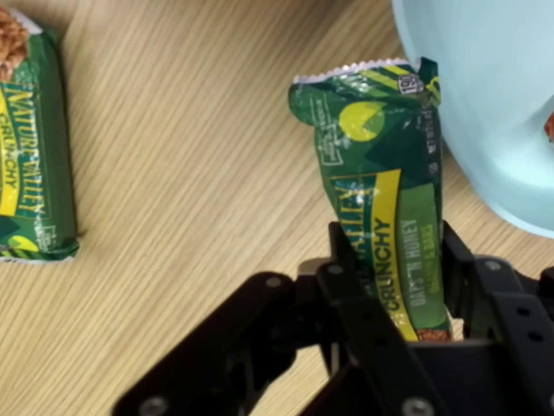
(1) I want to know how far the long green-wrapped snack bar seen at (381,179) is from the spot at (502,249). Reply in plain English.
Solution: Around 138 mm.
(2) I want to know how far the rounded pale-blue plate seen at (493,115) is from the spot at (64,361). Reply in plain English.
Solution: Around 302 mm.
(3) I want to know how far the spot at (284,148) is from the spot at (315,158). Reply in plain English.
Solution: Around 17 mm.
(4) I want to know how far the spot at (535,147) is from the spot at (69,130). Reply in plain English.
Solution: Around 239 mm.
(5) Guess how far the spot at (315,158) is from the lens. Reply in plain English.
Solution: 217 mm from the camera.
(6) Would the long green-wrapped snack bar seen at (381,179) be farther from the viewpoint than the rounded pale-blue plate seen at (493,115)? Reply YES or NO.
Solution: NO
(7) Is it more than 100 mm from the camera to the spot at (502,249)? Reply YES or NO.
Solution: YES
